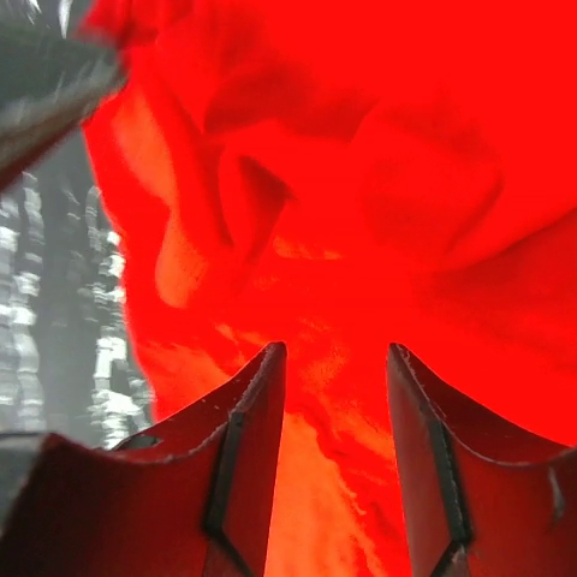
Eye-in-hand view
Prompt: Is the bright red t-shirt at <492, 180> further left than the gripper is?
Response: nope

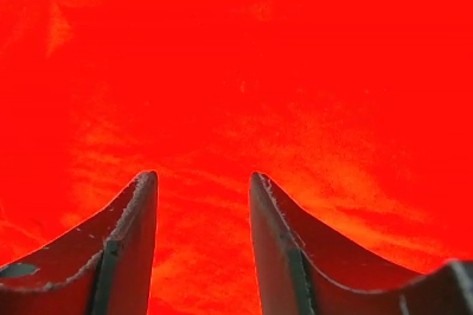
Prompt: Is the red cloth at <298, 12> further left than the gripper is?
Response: nope

